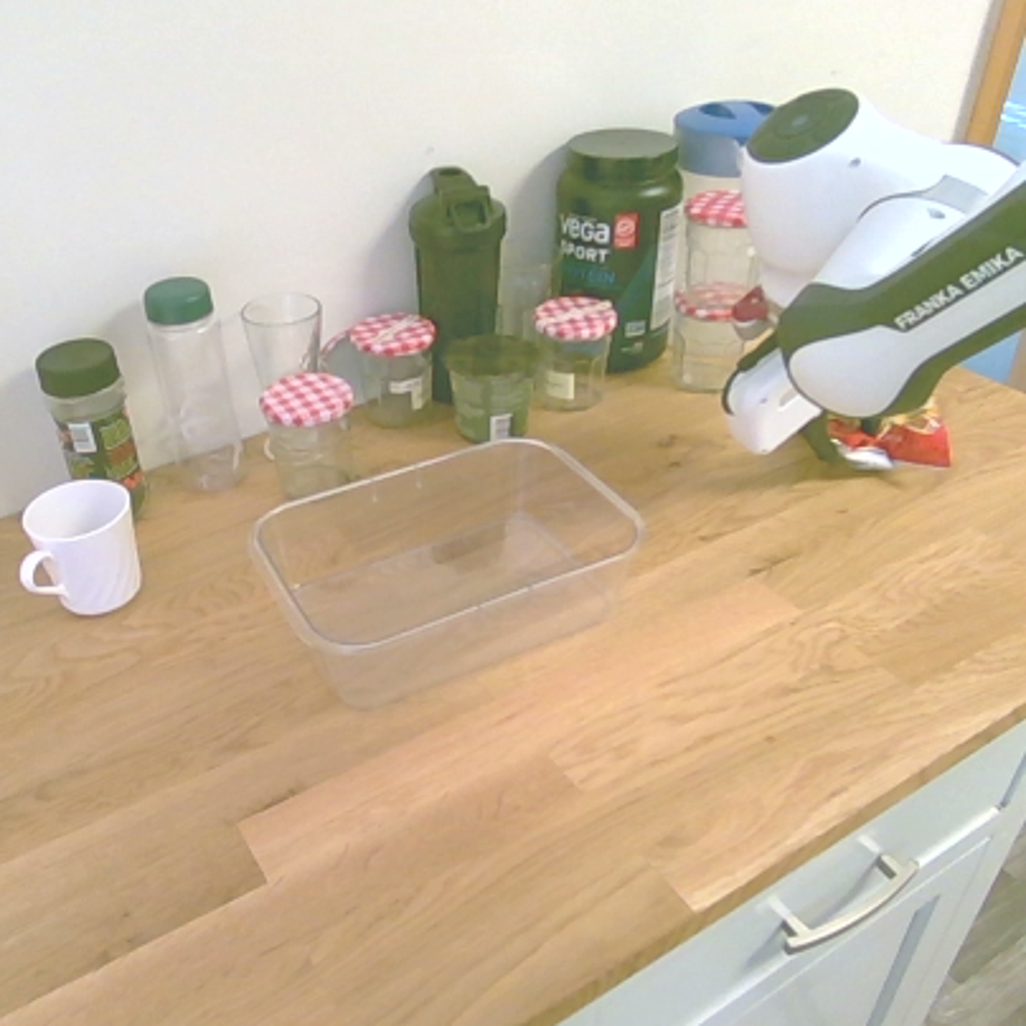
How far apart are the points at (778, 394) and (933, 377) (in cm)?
20.1
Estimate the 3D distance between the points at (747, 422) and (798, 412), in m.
0.046
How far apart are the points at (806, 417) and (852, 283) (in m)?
0.229
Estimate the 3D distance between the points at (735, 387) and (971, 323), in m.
0.242
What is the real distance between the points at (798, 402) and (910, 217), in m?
0.206
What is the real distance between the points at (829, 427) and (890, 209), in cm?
25.9
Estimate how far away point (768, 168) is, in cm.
61.9
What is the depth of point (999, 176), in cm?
57.1
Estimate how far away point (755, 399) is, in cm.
74.5
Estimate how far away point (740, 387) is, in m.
0.747
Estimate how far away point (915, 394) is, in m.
0.567
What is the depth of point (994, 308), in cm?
49.2
